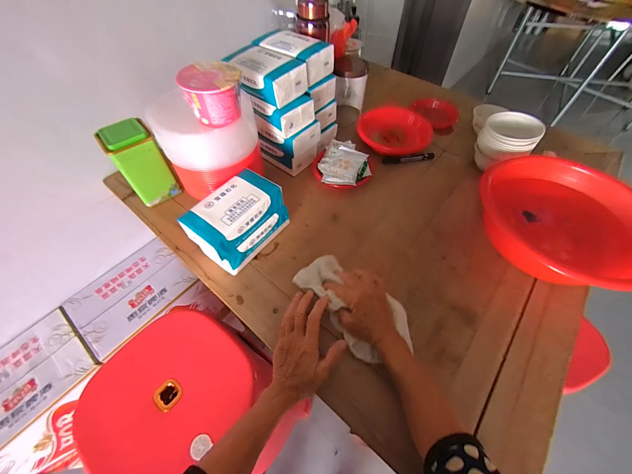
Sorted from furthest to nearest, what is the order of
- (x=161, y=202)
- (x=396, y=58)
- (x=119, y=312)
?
(x=396, y=58), (x=119, y=312), (x=161, y=202)

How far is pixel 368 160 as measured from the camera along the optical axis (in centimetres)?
66.1

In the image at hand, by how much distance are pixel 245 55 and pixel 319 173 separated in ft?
0.910

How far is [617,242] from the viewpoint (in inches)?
18.95

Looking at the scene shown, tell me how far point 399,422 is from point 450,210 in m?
0.418

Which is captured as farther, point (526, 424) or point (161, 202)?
point (161, 202)

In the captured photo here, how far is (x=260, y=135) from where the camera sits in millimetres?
639

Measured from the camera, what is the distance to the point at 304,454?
101.2 cm

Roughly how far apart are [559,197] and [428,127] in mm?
324

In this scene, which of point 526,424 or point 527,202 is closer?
point 526,424

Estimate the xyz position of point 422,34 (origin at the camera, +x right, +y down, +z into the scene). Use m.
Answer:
(0.807, -1.533, 2.046)

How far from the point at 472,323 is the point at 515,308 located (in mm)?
89

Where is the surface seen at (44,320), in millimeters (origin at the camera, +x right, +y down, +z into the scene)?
(-724, 224, 718)

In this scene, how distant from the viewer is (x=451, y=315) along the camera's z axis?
1.475 ft

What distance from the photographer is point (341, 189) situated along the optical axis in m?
0.617

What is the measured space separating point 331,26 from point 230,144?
1.411 ft

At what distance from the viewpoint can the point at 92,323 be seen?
27.89 inches

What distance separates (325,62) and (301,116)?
0.124 meters

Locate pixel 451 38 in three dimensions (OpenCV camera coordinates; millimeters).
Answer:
(998, -1462, 1988)

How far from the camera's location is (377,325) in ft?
1.304

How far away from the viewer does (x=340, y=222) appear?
22.55 inches

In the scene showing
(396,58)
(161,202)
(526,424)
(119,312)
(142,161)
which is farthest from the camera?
(396,58)

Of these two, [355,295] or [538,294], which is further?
[538,294]
